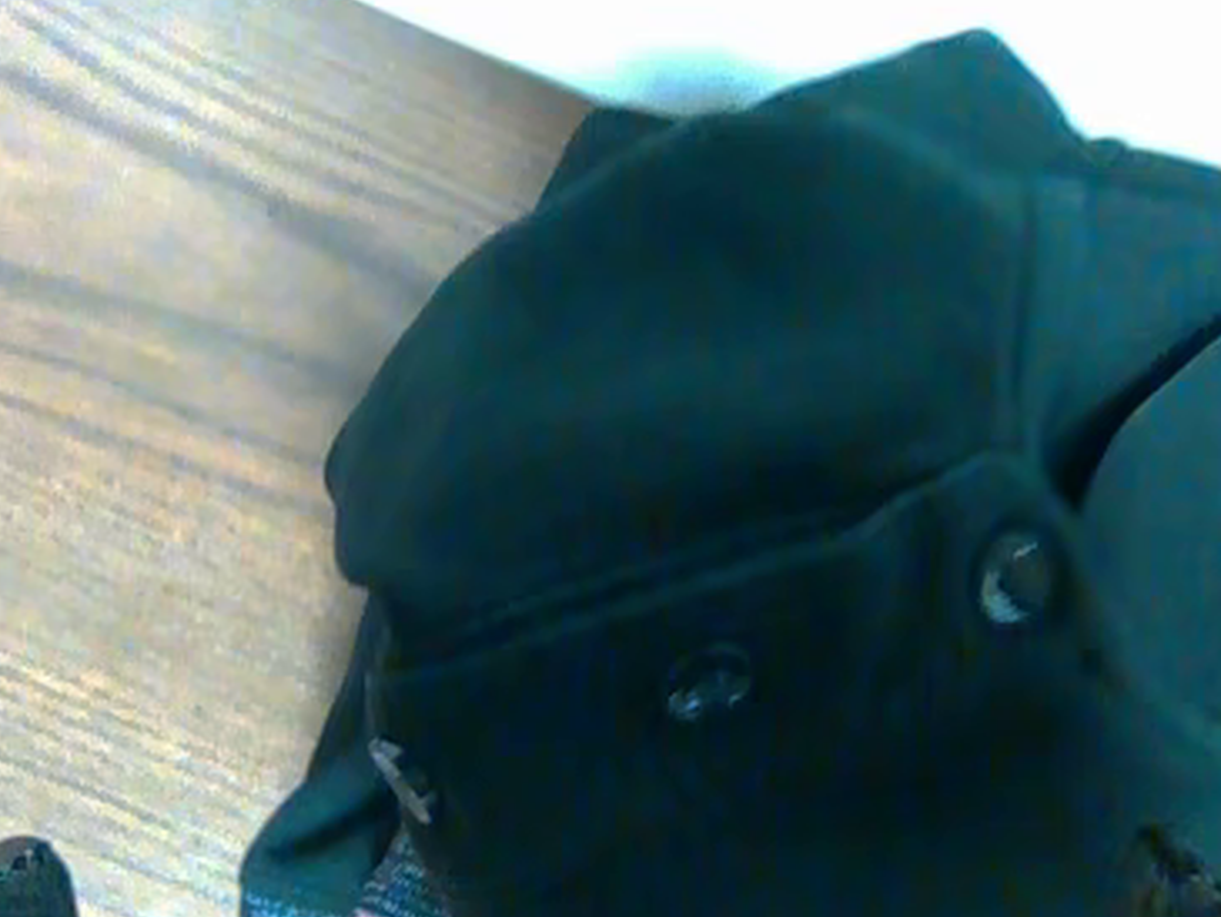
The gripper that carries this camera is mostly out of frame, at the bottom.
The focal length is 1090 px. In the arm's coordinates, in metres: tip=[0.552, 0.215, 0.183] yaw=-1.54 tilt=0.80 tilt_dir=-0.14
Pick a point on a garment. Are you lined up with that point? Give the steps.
Garment: pixel (737, 423)
Going straight down, the gripper lands at: (478, 881)
Gap right in the image ≈ 0.037 m
Gap up in the image ≈ 0.071 m
Image right, in the arm's axes = (cos(yaw), sin(yaw)) = (cos(-1.54), sin(-1.54)) = (0.031, -1.000)
Image up, in the arm's axes = (-sin(yaw), cos(yaw)) = (1.000, 0.031)
Move = gap right × image right + gap up × image up = 0.037 × (0.031, -1.000) + 0.071 × (1.000, 0.031) = (0.072, -0.035) m
Goal = tip + move = (0.552, 0.215) + (0.072, -0.035) = (0.624, 0.180) m
Length of the move = √(0.072² + (-0.035)²) = 0.080 m
Lined up (within 0.02 m)? 0.080 ≥ 0.02, so no
